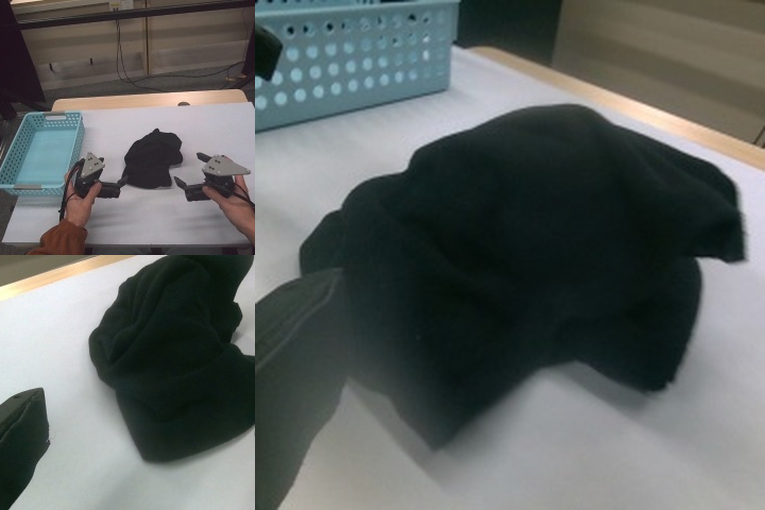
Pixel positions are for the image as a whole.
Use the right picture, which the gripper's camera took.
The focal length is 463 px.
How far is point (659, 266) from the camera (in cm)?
17.1
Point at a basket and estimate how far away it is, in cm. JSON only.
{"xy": [340, 54], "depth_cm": 36.2}
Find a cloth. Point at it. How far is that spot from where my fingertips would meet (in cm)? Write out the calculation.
Where the fingertips would meet: at (562, 280), depth ≈ 11.2 cm
Cloth: at (534, 232), depth ≈ 19.3 cm
Forward = object depth − fingertip depth = 19.3 − 11.2 = 8.1 cm
Right of the fingertips ≈ -0.5 cm
Down from the fingertips ≈ -1.5 cm
Straight-line distance = √(forward² + right² + down²) = √(8.1² + (-0.5)² + (-1.5)²) = 8.3 cm
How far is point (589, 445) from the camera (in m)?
0.177
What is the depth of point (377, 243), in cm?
19.5
